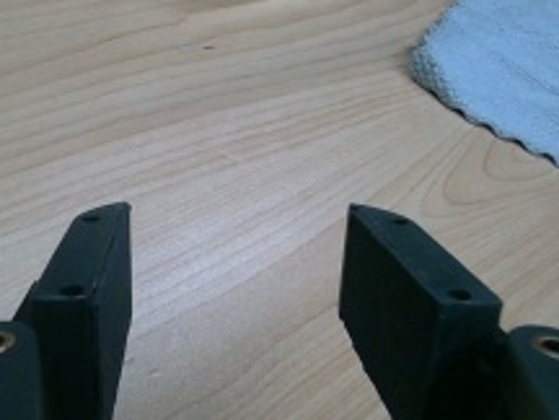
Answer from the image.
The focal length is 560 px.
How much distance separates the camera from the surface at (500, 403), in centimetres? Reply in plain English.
In this image, the depth of the surface at (500, 403) is roughly 7.3 centimetres.
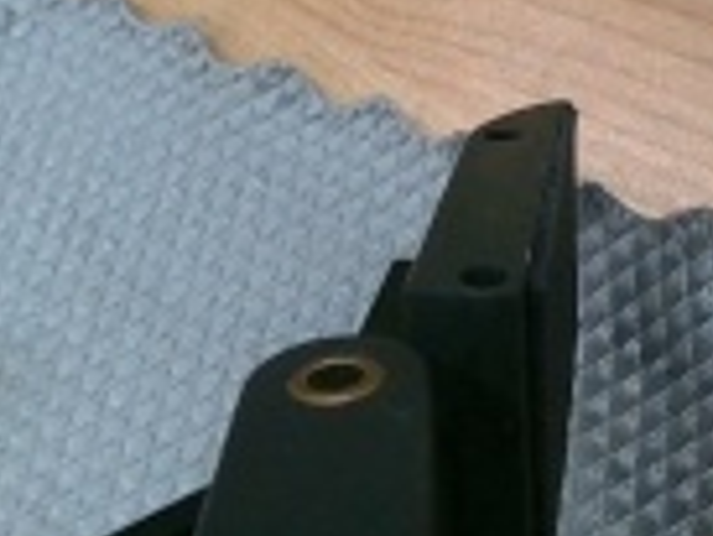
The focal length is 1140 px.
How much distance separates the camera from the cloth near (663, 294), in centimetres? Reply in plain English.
In this image, the depth of the cloth near (663, 294) is roughly 10.3 centimetres.
